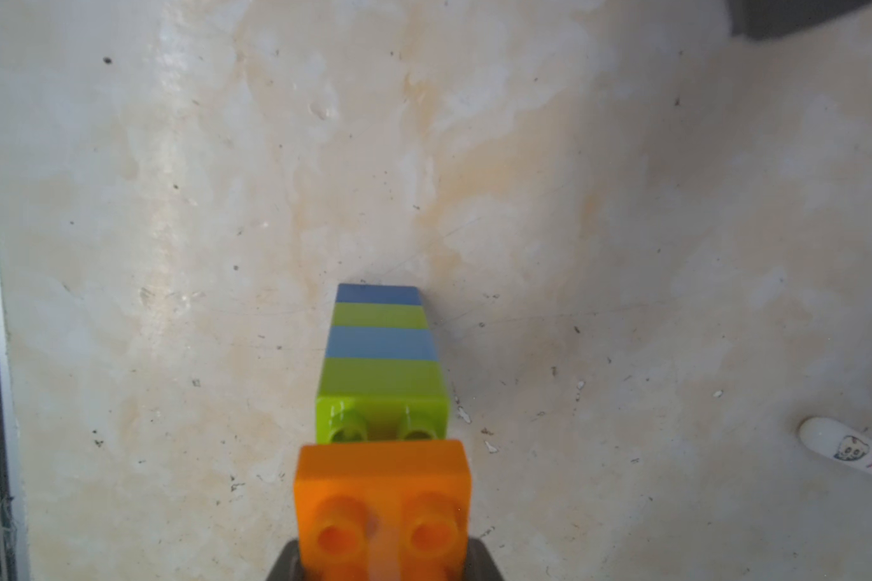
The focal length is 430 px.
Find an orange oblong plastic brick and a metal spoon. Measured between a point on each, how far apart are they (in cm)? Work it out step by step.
Orange oblong plastic brick: pixel (380, 495), depth ≈ 7.0 cm
Metal spoon: pixel (826, 436), depth ≈ 19.4 cm
Difference in the image plane ≈ 20.3 cm
Depth difference = 19.4 − 7.0 = 12.4 cm
Distance = √(difference in the image plane² + depth difference²) = √(20.3² + 12.4²) = 23.8 cm
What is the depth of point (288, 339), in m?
0.178
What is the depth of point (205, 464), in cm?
19.9
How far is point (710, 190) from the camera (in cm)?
16.3
